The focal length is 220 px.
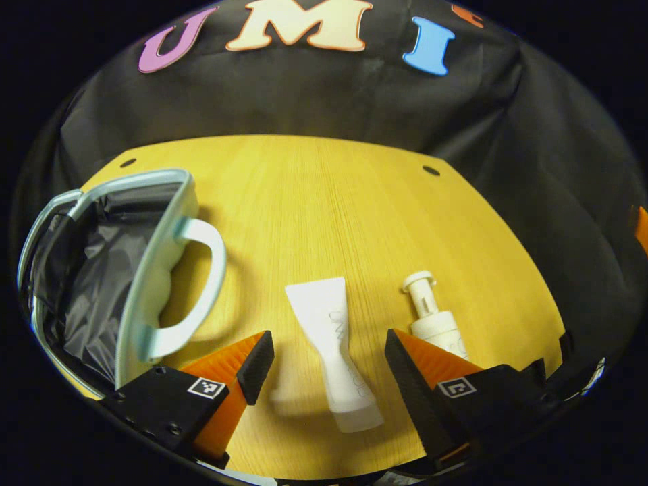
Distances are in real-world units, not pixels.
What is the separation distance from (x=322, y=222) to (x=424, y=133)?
0.562m

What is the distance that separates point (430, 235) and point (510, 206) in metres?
0.664

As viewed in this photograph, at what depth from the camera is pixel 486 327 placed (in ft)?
0.675

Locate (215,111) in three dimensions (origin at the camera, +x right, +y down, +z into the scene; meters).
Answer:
(-0.316, -0.433, 0.455)

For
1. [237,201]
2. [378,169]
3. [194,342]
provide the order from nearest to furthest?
[194,342] < [237,201] < [378,169]

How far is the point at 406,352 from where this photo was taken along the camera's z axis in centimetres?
10.4

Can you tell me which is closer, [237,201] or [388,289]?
[388,289]

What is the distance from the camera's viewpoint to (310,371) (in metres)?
0.159

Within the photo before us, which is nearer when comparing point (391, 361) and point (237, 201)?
point (391, 361)

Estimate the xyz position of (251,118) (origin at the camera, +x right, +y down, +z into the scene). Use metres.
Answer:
(-0.211, -0.406, 0.500)

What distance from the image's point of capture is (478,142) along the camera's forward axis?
20.65 inches

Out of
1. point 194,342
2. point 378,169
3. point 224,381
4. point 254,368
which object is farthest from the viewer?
point 378,169

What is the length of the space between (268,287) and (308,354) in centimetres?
8.8

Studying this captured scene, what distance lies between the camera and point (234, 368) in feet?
0.283

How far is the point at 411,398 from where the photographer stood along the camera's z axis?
0.073 meters

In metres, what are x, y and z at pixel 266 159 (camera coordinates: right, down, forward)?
(-0.131, -0.213, 0.441)

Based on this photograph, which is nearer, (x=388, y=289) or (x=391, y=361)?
(x=391, y=361)

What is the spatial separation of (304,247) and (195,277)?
0.459 feet

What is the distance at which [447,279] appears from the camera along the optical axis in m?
0.264

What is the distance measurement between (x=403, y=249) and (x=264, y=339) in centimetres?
23.7

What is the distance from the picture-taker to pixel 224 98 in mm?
425

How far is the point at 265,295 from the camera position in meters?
0.211

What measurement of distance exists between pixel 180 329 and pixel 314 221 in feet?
0.780
